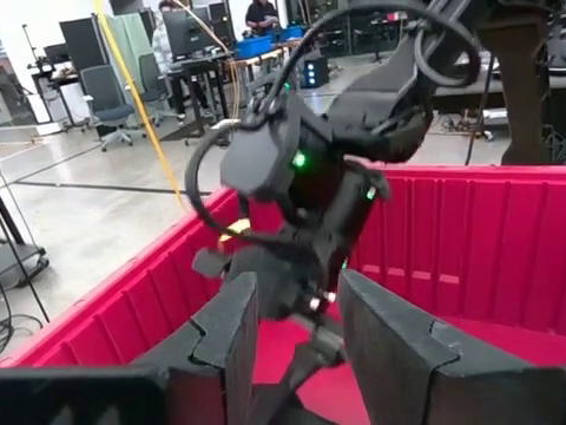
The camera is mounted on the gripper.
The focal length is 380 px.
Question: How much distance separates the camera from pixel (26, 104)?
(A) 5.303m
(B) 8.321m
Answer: A

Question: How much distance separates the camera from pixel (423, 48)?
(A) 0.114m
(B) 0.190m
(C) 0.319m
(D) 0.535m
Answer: C

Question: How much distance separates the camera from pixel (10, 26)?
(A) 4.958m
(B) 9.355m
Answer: A

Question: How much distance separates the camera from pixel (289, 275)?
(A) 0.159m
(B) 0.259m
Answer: B

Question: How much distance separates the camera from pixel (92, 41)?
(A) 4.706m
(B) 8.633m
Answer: A

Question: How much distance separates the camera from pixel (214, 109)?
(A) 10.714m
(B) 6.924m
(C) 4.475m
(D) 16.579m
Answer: C

